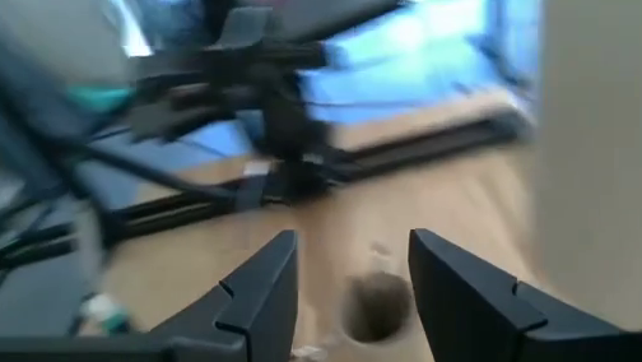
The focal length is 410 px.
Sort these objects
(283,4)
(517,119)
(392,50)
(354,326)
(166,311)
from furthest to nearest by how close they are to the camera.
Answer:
(392,50) → (283,4) → (517,119) → (166,311) → (354,326)

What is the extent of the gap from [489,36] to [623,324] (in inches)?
106.30

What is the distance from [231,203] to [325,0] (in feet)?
2.089

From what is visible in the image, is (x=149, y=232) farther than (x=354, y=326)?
Yes

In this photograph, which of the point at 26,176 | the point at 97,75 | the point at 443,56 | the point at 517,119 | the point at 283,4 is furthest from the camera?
the point at 97,75

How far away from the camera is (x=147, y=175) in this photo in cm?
67.1

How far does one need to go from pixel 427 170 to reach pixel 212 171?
433 mm

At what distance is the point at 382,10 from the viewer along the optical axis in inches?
38.05

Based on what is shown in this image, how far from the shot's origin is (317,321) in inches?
20.41

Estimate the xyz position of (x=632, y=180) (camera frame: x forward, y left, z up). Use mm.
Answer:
(192, -147, 0)

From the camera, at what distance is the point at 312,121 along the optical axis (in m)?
0.668

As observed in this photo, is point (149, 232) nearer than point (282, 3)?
Yes

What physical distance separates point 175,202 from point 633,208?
708 mm

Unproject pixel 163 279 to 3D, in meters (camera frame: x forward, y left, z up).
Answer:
(0.647, 0.247, -0.155)

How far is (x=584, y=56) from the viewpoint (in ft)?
0.581

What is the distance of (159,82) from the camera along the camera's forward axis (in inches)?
14.47

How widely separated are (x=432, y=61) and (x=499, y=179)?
2304 mm

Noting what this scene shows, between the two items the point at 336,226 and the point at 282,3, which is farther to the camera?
the point at 282,3

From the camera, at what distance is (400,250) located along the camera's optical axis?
1.866ft

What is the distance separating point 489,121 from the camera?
70.4 cm

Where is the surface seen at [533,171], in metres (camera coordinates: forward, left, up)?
(0.269, -0.139, 0.006)

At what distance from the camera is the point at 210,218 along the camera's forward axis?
2.401 feet

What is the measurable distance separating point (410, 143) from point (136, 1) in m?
3.351
